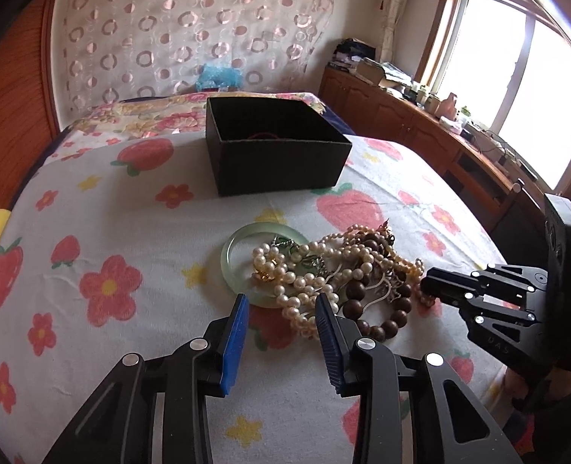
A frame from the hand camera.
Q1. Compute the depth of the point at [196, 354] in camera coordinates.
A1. ~7 centimeters

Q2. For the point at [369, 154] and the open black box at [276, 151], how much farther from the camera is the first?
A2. ~15 centimeters

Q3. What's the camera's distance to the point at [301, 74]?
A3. ~179 centimeters

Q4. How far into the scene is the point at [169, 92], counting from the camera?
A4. ~152 centimeters

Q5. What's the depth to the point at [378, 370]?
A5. ~6 centimeters

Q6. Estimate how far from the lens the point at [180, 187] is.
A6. ~20 centimeters

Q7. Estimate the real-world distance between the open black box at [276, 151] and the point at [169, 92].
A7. ~198 centimeters

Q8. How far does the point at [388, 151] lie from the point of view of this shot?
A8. ~37 centimeters

